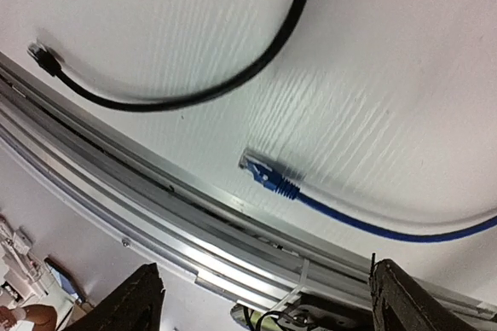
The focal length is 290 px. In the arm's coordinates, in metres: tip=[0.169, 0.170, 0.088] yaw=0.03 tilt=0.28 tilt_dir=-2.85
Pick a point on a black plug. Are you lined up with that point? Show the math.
Black plug: pixel (38, 51)
Going straight down, the gripper lands at: (307, 139)
Error right in the image ≈ -0.225 m
Error up in the image ≈ 0.056 m
Image right, in the arm's axes = (cos(yaw), sin(yaw)) = (cos(0.03), sin(0.03)) = (1.000, 0.030)
Image up, in the arm's axes = (-sin(yaw), cos(yaw)) = (-0.030, 1.000)
Move = error right · image right + error up · image up = -0.225 · (1.000, 0.030) + 0.056 · (-0.030, 1.000) = (-0.227, 0.049) m
New position = tip + move = (0.169, 0.170) + (-0.227, 0.049) = (-0.058, 0.219) m
Length of the move = √((-0.227)² + 0.049²) = 0.232 m
Lined up (within 0.02 m)? 0.232 ≥ 0.02, so no
